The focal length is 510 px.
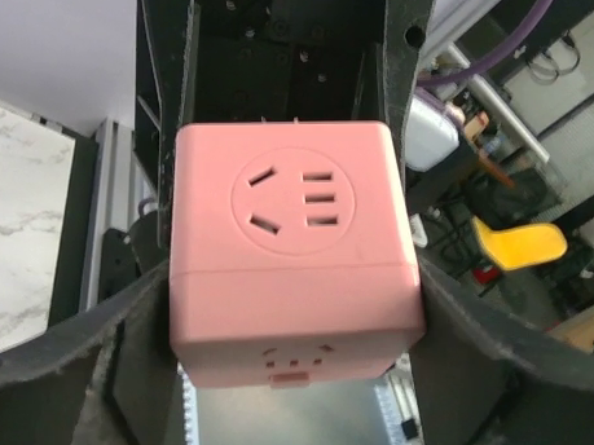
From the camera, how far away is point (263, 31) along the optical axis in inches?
7.93

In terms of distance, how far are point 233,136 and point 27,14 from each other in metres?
0.601

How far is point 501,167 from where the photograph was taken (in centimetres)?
377.1

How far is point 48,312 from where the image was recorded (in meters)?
0.494

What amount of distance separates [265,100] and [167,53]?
0.057 m

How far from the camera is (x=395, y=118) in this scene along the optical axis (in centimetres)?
16.9

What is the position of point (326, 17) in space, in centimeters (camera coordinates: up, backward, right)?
(8.0, -19.4, 1.2)

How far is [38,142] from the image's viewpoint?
24.08 inches

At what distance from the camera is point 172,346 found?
11.0cm

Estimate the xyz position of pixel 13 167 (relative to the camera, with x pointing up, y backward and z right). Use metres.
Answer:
(0.062, -0.564, -0.317)

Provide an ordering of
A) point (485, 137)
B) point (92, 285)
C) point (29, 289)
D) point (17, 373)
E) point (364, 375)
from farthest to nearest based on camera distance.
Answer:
point (485, 137), point (92, 285), point (29, 289), point (364, 375), point (17, 373)

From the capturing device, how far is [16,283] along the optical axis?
48.6 centimetres

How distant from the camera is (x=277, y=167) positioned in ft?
0.417

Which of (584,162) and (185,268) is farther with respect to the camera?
(584,162)

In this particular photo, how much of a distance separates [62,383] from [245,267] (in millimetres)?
50

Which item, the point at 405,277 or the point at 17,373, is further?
the point at 405,277

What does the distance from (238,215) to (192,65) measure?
0.214 feet

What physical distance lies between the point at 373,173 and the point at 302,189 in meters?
0.019

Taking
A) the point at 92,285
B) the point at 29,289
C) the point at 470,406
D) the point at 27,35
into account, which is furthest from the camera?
the point at 27,35

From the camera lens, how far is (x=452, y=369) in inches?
3.96

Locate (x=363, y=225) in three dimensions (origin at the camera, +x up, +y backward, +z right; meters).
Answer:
(-0.001, -0.121, 0.016)

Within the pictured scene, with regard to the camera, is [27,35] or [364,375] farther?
[27,35]

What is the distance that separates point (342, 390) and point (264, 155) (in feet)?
2.180
